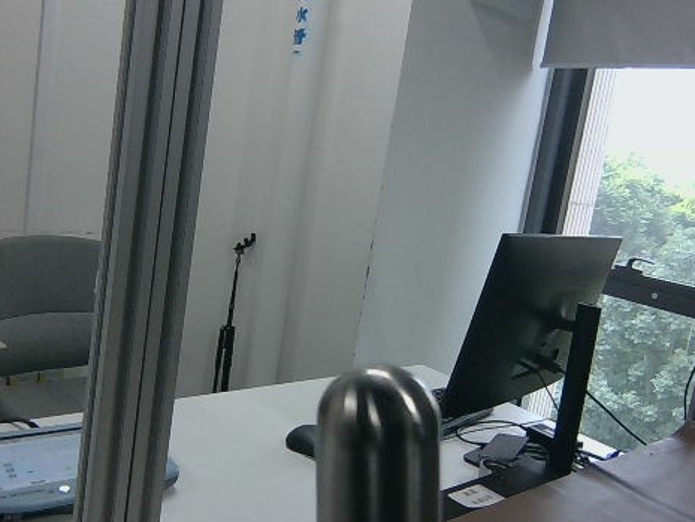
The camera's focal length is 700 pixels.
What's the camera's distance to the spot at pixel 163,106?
Approximately 0.49 m.

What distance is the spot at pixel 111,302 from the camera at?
The spot at pixel 111,302 sits about 0.49 m away.

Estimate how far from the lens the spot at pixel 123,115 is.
It's 0.48 m away.

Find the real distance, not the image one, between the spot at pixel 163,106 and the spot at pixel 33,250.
The distance is about 1.91 m.

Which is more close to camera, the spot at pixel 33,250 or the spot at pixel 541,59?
Going with the spot at pixel 33,250.

